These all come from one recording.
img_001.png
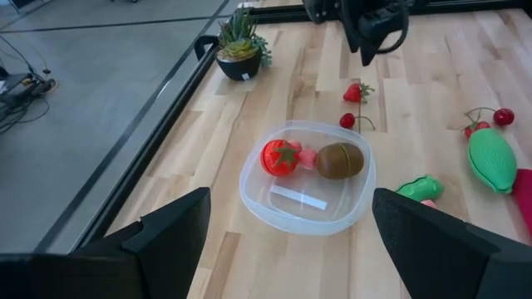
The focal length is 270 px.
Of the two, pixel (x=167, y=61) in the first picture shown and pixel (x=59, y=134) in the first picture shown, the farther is pixel (x=167, y=61) in the first picture shown.
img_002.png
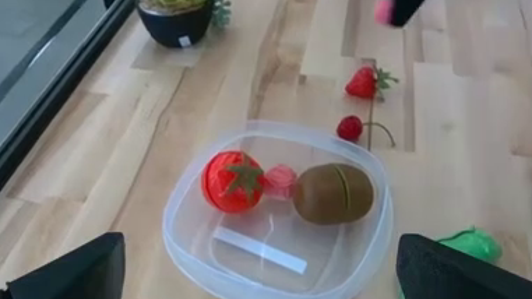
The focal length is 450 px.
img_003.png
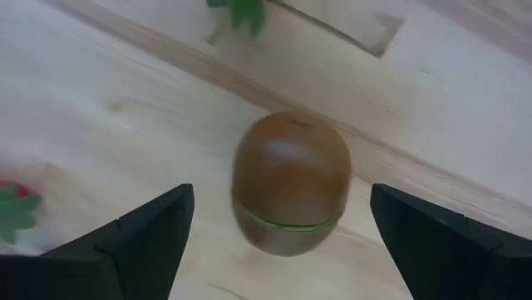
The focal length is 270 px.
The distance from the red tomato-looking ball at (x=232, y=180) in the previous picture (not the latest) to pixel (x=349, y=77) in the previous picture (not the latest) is 0.8 feet.
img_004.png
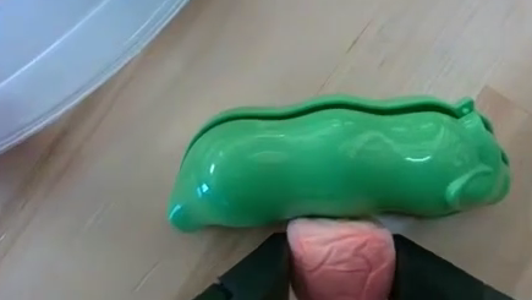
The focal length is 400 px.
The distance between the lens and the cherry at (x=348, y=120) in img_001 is 1.5 feet.
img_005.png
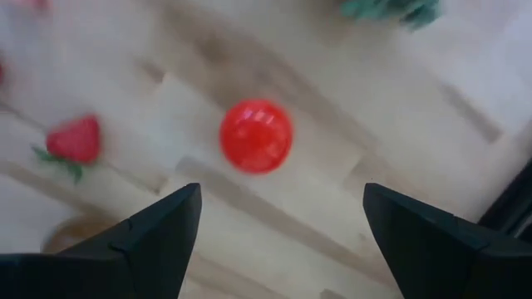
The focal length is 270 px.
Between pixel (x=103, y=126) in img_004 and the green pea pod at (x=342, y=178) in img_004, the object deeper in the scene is pixel (x=103, y=126) in img_004.
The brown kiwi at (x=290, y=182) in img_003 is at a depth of 0.3 feet.
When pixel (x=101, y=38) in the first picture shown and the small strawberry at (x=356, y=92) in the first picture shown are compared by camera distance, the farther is pixel (x=101, y=38) in the first picture shown.
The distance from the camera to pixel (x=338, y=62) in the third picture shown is 0.4 feet.
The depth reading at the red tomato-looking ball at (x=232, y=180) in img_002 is 1.2 feet.
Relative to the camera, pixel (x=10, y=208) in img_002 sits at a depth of 1.4 feet.
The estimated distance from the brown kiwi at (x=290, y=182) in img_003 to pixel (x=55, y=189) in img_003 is 0.5 feet.
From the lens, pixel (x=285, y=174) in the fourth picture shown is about 0.3 feet away.
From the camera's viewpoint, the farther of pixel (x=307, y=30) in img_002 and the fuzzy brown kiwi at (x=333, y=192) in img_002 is pixel (x=307, y=30) in img_002.
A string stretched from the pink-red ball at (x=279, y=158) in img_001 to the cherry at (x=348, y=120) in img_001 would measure 0.5 feet.
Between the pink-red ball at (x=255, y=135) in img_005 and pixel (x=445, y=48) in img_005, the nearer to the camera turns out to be the pink-red ball at (x=255, y=135) in img_005.
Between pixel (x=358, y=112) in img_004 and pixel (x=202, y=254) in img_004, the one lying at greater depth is pixel (x=202, y=254) in img_004.
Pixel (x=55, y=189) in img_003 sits 0.6 feet from the camera.
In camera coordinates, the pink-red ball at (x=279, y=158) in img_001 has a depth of 1.2 feet.
